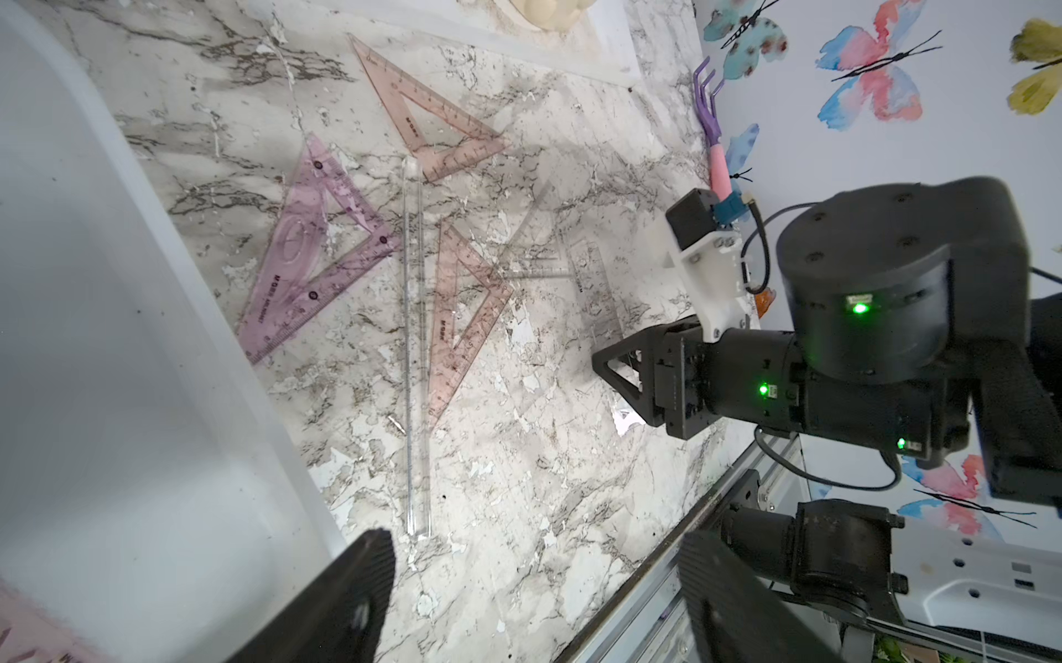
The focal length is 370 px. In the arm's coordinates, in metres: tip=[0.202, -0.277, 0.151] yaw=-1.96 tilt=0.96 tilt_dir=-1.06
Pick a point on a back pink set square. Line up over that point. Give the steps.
Back pink set square: pixel (428, 114)
Spot straight below the gripper: (361, 487)
Gap right in the image ≈ 0.018 m
Gap up in the image ≈ 0.224 m
Image right, in the arm's axes = (cos(yaw), sin(yaw)) = (cos(-1.96), sin(-1.96)) = (-0.379, -0.925)
Image up, in the arm's axes = (-sin(yaw), cos(yaw)) = (0.925, -0.379)
Move = gap right × image right + gap up × image up = 0.018 × (-0.379, -0.925) + 0.224 × (0.925, -0.379) = (0.200, -0.102) m
New position = tip + move = (0.202, -0.277) + (0.200, -0.102) = (0.402, -0.379) m
Distance to move = √(0.200² + (-0.102)²) = 0.225 m
Already lined up (within 0.02 m)? 0.225 ≥ 0.02, so no
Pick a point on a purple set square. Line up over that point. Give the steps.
Purple set square: pixel (322, 252)
Spot straight below the gripper: (361, 487)
Gap right in the image ≈ -0.032 m
Gap up in the image ≈ 0.115 m
Image right, in the arm's axes = (cos(yaw), sin(yaw)) = (cos(-1.96), sin(-1.96)) = (-0.379, -0.925)
Image up, in the arm's axes = (-sin(yaw), cos(yaw)) = (0.925, -0.379)
Move = gap right × image right + gap up × image up = -0.032 × (-0.379, -0.925) + 0.115 × (0.925, -0.379) = (0.119, -0.014) m
New position = tip + move = (0.202, -0.277) + (0.119, -0.014) = (0.321, -0.291) m
Distance to move = √(0.119² + (-0.014)²) = 0.120 m
Already lined up (within 0.02 m)? 0.120 ≥ 0.02, so no
